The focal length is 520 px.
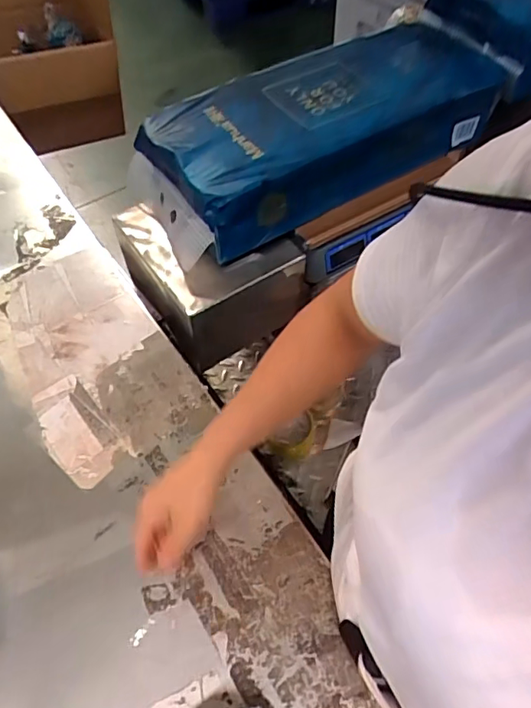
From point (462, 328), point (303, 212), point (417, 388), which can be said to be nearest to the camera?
point (462, 328)

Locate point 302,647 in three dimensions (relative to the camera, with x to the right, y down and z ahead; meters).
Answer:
(0.039, 0.308, 0.544)

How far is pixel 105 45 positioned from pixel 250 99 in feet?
2.519

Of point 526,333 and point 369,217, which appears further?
point 369,217

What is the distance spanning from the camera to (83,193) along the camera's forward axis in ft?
6.676

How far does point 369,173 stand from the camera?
0.794 metres

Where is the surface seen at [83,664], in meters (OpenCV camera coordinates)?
(-0.188, 0.321, 0.538)

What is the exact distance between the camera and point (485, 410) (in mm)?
257

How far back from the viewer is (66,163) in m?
1.938

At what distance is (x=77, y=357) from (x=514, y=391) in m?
0.618

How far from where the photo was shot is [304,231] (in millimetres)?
784

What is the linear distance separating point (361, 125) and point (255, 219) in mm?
209

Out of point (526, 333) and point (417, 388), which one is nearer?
point (526, 333)

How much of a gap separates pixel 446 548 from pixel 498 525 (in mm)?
33

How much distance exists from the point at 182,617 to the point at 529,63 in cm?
93.0

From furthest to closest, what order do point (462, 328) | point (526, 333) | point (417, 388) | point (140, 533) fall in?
point (140, 533) > point (417, 388) > point (462, 328) > point (526, 333)

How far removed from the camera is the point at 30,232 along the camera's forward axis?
0.852 m

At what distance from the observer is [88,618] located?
1.841ft

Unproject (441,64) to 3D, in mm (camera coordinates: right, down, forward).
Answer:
(291, -478, 857)

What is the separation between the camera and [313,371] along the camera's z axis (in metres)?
0.485

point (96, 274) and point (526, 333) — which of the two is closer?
point (526, 333)

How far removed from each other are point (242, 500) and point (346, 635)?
0.205m

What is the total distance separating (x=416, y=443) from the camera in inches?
11.76
